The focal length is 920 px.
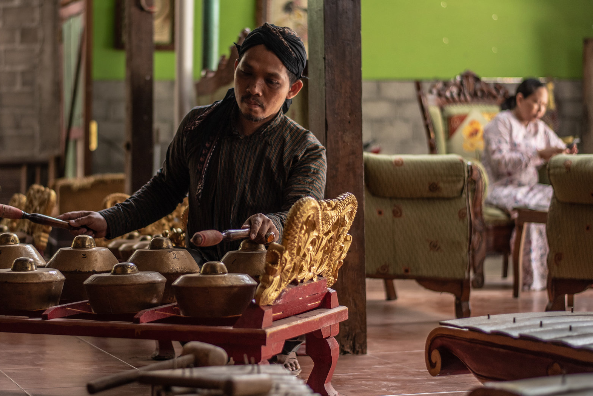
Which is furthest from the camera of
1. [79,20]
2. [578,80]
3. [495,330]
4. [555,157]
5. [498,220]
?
[578,80]

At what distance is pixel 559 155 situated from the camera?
438 centimetres

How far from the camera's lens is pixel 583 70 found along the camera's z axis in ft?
32.1

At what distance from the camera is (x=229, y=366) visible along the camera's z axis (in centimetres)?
197

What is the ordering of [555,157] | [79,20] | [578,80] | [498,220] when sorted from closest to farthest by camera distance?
[555,157] < [498,220] < [79,20] < [578,80]

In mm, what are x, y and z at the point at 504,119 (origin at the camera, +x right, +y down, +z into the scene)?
(1439, -547, 6459)

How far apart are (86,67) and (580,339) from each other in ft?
20.6

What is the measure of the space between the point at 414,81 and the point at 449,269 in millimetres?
5136

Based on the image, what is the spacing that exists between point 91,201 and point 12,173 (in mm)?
3383

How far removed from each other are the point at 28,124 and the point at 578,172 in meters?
6.78

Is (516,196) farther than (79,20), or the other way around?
(79,20)

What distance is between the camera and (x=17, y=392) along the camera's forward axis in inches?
115

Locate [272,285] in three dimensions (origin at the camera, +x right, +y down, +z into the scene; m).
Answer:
(-0.06, 0.23, 2.39)

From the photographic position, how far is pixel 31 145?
379 inches

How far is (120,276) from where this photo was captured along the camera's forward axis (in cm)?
246

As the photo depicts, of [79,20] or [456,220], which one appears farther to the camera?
[79,20]

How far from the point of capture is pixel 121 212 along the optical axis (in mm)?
3116

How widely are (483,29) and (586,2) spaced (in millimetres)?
1228

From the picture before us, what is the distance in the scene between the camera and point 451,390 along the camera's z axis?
10.2 ft

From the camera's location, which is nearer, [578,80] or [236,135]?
[236,135]

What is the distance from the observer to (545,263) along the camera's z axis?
631cm

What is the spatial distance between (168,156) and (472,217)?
208 centimetres

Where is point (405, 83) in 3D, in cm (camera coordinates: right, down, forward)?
(114, -120, 967)
